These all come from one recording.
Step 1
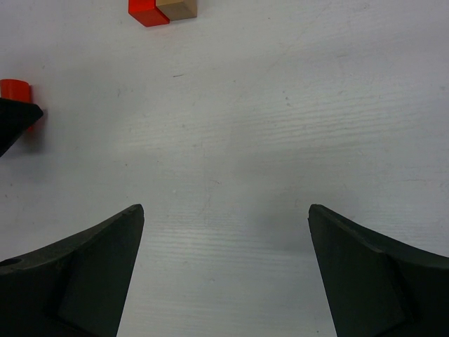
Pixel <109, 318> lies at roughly 4.2 in from the camera.
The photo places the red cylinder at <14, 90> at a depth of 10.8 in.
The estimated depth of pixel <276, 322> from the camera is 8.2 in.
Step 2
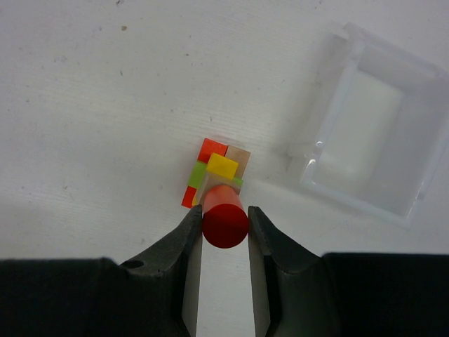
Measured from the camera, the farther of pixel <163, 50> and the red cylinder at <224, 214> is pixel <163, 50>.
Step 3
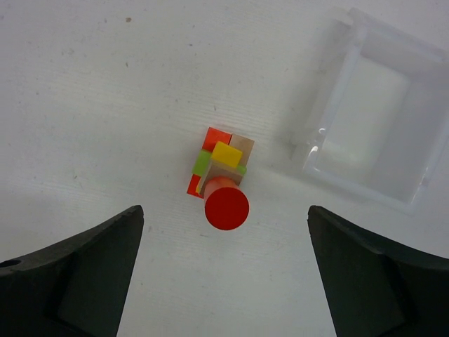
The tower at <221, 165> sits 8.5 in from the camera.
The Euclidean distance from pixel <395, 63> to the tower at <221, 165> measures 9.8 in.
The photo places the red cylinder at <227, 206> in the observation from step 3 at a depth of 6.1 in.
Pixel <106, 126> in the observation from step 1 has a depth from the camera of 10.2 in.
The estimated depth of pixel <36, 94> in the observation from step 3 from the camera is 11.7 in.
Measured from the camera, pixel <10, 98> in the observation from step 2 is 11.3 in away.
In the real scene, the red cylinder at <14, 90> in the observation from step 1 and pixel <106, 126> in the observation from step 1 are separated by 4.3 in, point to point.
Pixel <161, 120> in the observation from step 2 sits 11.9 in from the camera.
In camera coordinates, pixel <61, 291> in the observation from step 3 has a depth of 3.0 in.
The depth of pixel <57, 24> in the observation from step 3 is 11.5 in.
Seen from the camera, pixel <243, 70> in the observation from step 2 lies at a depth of 12.1 in.
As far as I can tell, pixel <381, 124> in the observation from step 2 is 13.0 in from the camera.
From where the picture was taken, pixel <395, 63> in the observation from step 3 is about 12.3 in away.
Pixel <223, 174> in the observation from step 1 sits 8.7 in from the camera.
